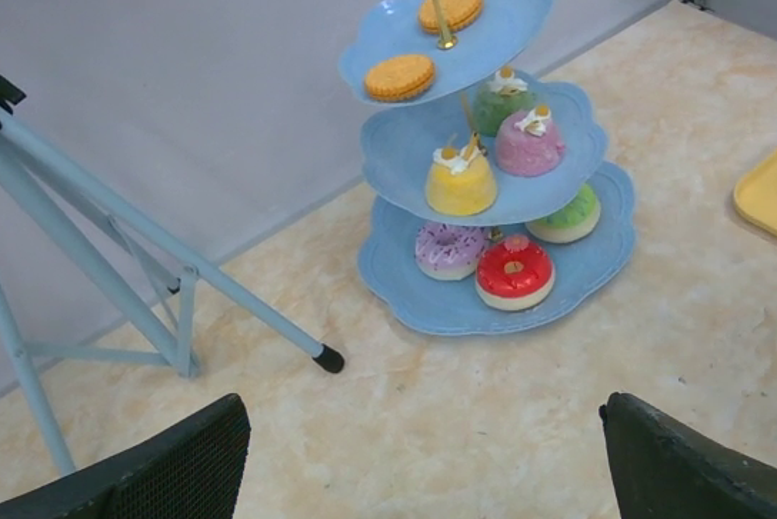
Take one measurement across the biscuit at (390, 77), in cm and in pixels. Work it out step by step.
Physical span: about 4.8 cm
Endpoints: (364, 77), (433, 77)
Span in the image = 433 - 364 = 69 px
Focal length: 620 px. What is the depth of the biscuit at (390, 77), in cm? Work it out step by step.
Depth = focal length * physical span / span in the image = 620 * 4.8 / 69 = 43.1 cm
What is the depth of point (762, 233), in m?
0.528
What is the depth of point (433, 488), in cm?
46.5
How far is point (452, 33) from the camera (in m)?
0.435
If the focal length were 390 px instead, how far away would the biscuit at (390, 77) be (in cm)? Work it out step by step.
Depth = focal length * physical span / span in the image = 390 * 4.8 / 69 = 27.1 cm
